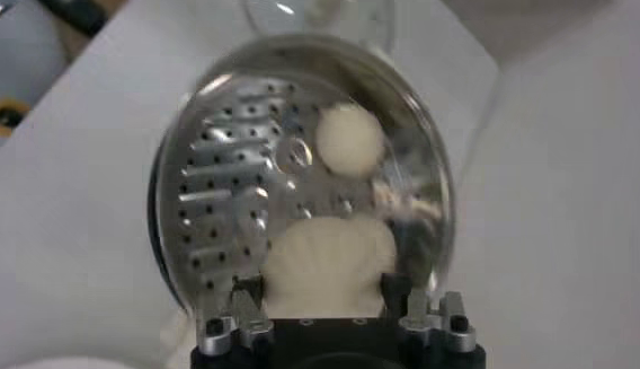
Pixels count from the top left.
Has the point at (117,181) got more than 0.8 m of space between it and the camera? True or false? False.
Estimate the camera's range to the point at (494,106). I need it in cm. Approx. 76.9 cm.
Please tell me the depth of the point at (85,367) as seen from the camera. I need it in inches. Approx. 15.2 in.
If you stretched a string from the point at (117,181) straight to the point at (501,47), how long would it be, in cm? Approx. 84.2 cm.
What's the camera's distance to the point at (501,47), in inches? Approx. 34.1 in.
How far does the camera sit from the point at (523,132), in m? Approx. 0.672 m.
